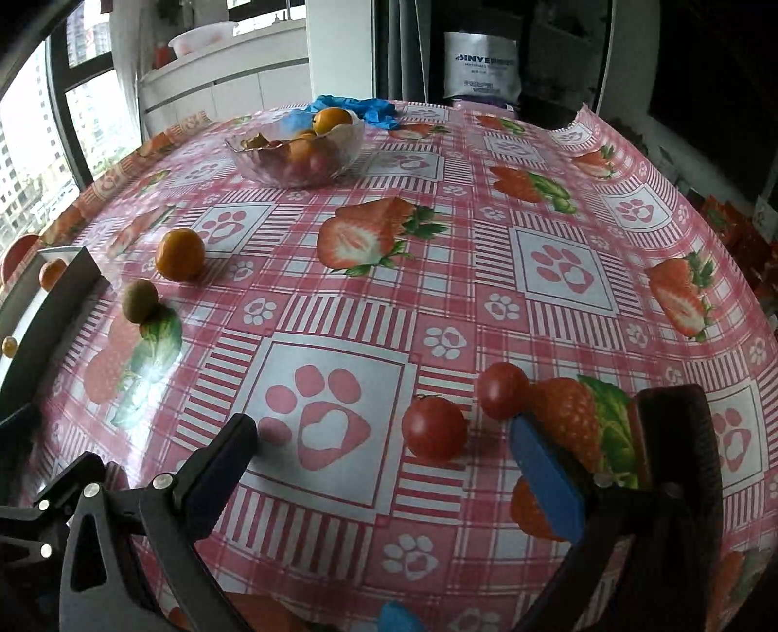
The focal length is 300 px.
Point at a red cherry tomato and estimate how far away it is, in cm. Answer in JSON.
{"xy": [433, 422], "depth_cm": 9.5}
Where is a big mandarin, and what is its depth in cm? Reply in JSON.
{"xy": [179, 259], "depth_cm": 14.6}
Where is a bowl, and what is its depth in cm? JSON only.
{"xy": [314, 161], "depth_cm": 20.3}
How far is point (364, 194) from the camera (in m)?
0.215
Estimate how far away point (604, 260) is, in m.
0.174
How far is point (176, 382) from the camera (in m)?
0.122
